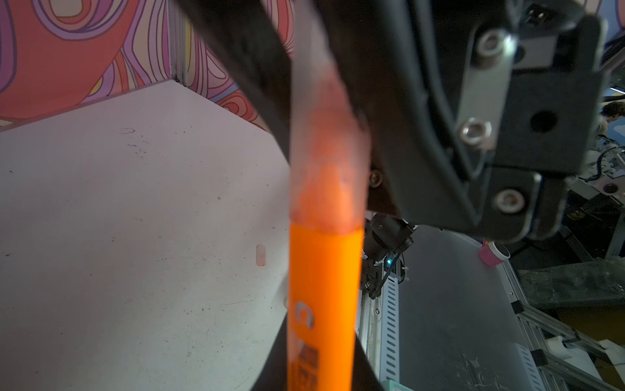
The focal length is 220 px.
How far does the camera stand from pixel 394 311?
470 millimetres

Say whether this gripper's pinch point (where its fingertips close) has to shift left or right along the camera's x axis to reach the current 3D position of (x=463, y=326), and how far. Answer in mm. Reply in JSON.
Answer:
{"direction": "right", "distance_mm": 348}

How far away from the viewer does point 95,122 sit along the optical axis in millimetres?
494

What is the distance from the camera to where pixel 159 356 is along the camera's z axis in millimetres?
291

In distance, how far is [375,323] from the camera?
43.5cm

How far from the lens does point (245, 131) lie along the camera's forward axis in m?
0.682

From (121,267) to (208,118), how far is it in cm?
44.6

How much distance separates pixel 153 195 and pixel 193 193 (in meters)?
0.069

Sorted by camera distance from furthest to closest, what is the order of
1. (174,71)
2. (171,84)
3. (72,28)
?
1. (174,71)
2. (171,84)
3. (72,28)

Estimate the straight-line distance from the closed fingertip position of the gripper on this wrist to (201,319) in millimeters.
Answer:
324

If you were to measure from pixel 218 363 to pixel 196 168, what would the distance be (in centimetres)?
37.5

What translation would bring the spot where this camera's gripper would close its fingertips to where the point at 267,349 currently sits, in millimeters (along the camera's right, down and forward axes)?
(-73, 179, 248)

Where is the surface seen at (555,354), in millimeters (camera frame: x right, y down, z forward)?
(619, 392, 562)

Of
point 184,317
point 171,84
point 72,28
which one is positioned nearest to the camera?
point 184,317

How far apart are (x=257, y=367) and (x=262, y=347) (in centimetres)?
2.4

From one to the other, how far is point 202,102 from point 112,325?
0.602 metres

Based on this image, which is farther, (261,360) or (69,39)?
(69,39)

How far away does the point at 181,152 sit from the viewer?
53.1 centimetres

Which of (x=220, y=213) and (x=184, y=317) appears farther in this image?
(x=220, y=213)

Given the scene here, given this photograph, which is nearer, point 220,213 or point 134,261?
point 134,261

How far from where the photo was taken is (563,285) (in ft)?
6.233

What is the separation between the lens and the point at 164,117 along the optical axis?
587 mm

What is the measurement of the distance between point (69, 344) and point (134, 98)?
0.559 meters

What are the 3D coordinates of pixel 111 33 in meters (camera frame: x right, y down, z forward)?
(-0.499, -0.363, 0.534)

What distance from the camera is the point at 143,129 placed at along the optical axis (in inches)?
20.95

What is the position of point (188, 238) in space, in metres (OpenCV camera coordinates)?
(-0.234, 0.080, 0.406)

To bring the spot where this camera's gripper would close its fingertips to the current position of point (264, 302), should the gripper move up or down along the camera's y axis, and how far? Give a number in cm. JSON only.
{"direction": "down", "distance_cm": 13.1}
